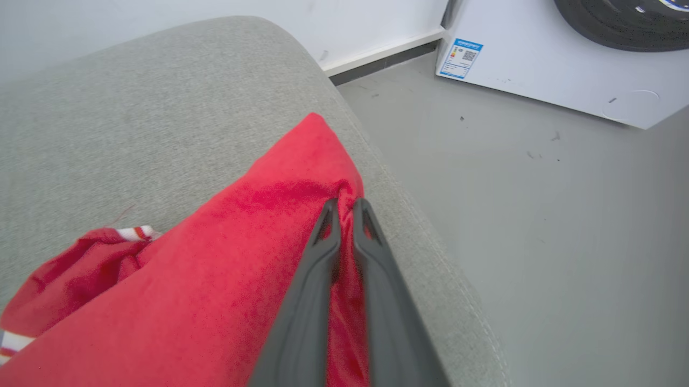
**Question:** Along the viewing direction, how far away is pixel 385,35 in cm? Number only.
**Answer:** 69.8

**Question:** Quick one: depth of the energy label near 461,58 in cm? Number only.
**Answer:** 73.5

**Question:** Let me know the depth of pixel 205,38. Give it in cm. Number only.
**Answer:** 30.0

**Question:** I'd like the distance from the camera to pixel 412,20. Give it in cm. Number only.
**Answer:** 70.3

**Question:** How far is pixel 107,105 from where the picture was taken in cm? Number only.
**Answer:** 23.5

**Question:** What is the depth value of pixel 129,107 in cm? Number only.
**Answer:** 23.5

**Question:** If I'm looking through this camera, how far away is pixel 115,128 in cm? Number only.
**Answer:** 22.3

**Question:** Please tell me the depth of pixel 250,126 as seen from the camera. Give it in cm. Number only.
**Answer:** 23.8

